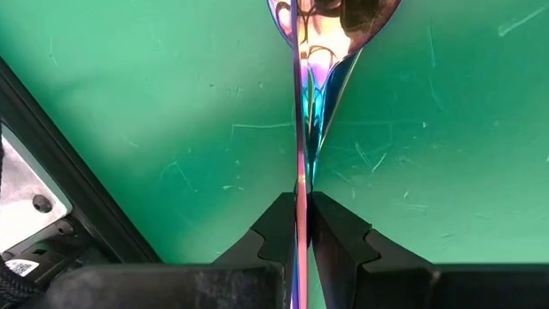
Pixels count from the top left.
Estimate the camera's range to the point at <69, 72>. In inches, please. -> The point at <69, 72> sits about 5.4 in away.
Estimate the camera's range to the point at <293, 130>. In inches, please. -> The point at <293, 130> sits about 4.8 in away.
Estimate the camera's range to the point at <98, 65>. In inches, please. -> The point at <98, 65> sits about 5.2 in away.
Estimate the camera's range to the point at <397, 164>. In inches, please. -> The point at <397, 164> sits about 4.6 in away.
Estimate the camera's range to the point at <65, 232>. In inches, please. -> The point at <65, 232> sits about 5.3 in away.
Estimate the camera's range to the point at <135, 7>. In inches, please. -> The point at <135, 7> sits about 4.6 in away.
